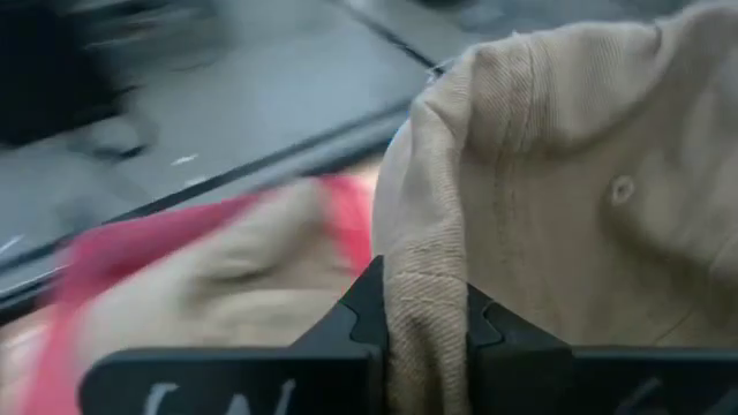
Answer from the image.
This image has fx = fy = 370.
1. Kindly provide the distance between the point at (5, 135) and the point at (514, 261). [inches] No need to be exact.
roughly 93 in
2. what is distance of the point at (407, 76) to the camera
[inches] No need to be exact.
roughly 87 in
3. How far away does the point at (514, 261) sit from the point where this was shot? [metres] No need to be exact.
roughly 0.17 m
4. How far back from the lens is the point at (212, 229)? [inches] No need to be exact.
roughly 14 in
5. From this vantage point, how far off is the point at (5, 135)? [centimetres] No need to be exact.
roughly 170 cm
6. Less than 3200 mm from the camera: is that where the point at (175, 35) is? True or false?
true
